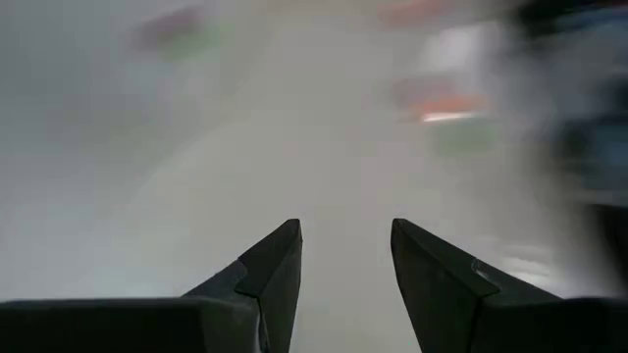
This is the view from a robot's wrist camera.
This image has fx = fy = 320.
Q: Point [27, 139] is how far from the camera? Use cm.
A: 17.8
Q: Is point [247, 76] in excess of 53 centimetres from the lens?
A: nope
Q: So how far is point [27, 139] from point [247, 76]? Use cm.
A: 15.6
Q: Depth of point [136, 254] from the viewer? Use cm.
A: 16.4
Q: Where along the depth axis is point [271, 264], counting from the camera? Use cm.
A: 7.3
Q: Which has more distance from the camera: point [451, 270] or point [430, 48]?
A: point [430, 48]
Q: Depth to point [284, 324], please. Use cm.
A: 7.9
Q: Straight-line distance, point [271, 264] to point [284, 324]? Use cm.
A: 1.8
